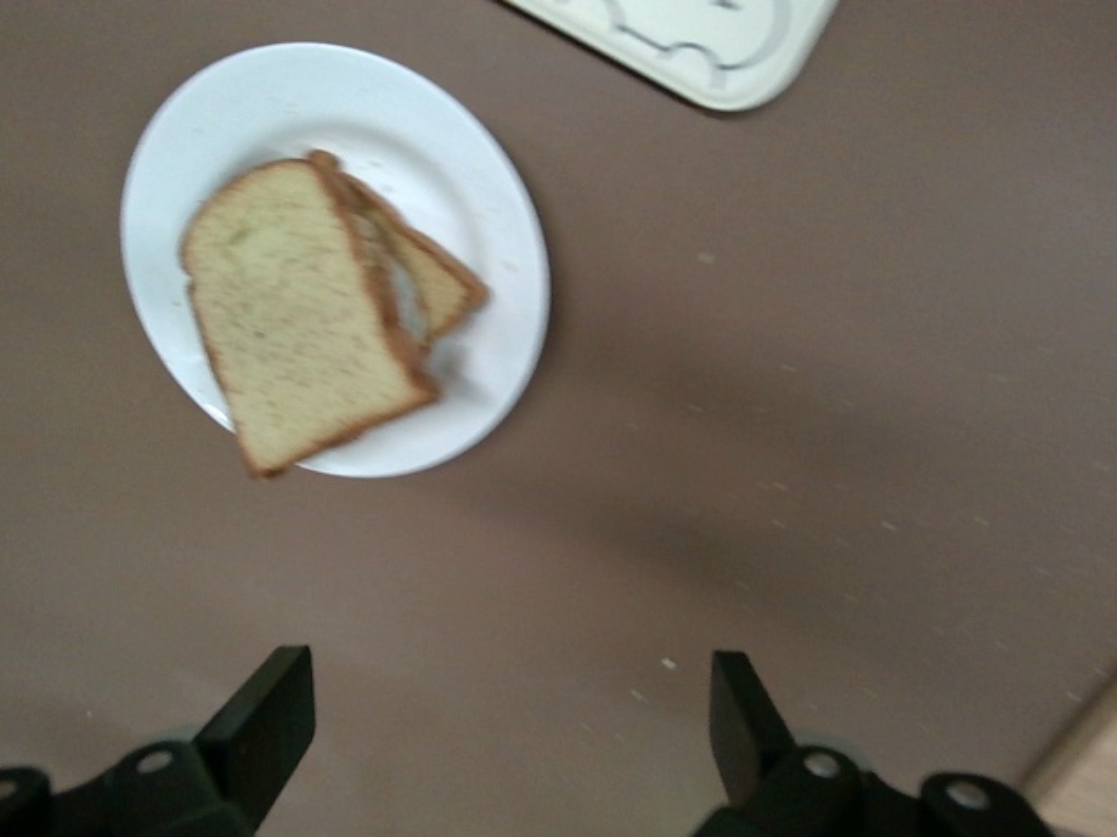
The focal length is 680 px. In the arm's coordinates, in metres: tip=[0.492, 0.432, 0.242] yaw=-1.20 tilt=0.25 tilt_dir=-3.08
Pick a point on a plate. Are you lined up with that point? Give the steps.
Plate: at (472, 192)
Spot straight below the gripper: (573, 373)
Offset right in the picture: about -0.050 m
Offset up in the picture: about 0.103 m
Picture right, in the arm's axes = (cos(yaw), sin(yaw)) = (cos(-1.20), sin(-1.20)) = (0.362, -0.932)
Picture up, in the arm's axes = (-sin(yaw), cos(yaw)) = (0.932, 0.362)
Move = offset right * picture right + offset up * picture up = -0.050 * (0.362, -0.932) + 0.103 * (0.932, 0.362) = (0.078, 0.084) m
Goal = tip + move = (0.492, 0.432) + (0.078, 0.084) = (0.570, 0.516) m
Length of the move = sqrt(0.078^2 + 0.084^2) = 0.115 m
Lined up (within 0.02 m)? 0.115 >= 0.02, so no
